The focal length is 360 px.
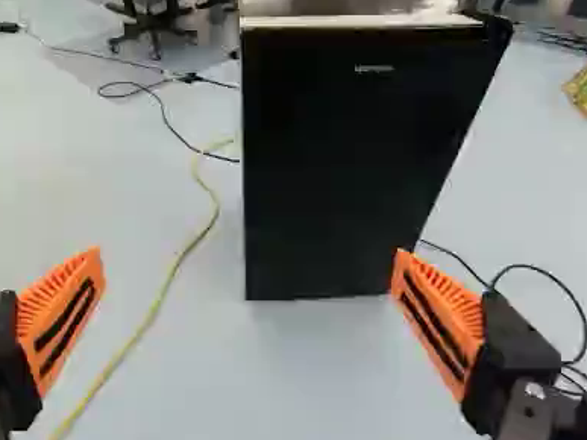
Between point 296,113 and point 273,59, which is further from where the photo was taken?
point 296,113

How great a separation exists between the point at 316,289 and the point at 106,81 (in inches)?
73.10

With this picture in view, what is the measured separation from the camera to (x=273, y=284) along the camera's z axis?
1.074 metres

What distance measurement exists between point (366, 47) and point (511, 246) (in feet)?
3.557

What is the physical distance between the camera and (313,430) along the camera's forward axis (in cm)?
90.4

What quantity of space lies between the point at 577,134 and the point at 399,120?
1779mm

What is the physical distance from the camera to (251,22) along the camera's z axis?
596 millimetres

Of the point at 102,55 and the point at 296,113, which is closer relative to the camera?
the point at 296,113

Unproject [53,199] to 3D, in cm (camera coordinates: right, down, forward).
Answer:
(-94.9, -7.7, 133.1)

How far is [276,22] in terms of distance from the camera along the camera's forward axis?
0.601 m

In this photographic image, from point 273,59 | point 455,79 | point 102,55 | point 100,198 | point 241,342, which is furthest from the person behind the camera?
point 102,55

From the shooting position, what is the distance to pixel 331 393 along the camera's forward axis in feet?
3.164

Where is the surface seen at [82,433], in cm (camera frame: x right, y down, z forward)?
(-48.7, 49.1, 83.3)

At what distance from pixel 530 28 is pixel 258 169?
3525 millimetres

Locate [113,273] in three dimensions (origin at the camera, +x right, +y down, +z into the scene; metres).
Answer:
(-0.580, 0.174, 1.127)

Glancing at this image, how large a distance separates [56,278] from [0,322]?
0.027 metres

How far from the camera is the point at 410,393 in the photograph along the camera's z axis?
991mm

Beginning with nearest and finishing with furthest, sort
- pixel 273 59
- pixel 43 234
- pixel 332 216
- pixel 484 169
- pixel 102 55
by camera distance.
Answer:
pixel 273 59 < pixel 332 216 < pixel 43 234 < pixel 484 169 < pixel 102 55

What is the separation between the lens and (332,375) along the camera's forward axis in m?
0.996

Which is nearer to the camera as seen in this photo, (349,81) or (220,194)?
(349,81)

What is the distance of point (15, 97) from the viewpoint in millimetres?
1851

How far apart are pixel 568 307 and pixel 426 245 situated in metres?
0.428

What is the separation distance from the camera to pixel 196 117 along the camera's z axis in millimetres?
1830
